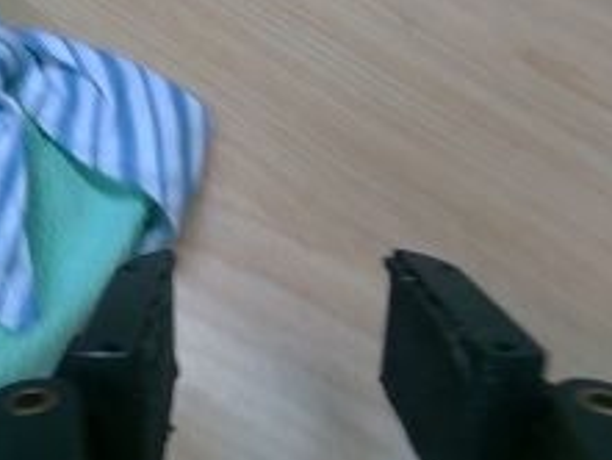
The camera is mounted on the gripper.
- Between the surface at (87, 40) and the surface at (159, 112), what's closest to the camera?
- The surface at (159, 112)
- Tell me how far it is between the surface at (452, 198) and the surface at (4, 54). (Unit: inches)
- About 4.8 inches
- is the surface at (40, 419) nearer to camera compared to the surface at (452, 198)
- Yes
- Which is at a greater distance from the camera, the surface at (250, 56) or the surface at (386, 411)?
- The surface at (250, 56)
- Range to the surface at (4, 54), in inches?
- About 5.8 inches
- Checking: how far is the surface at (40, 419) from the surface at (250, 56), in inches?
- About 5.6 inches
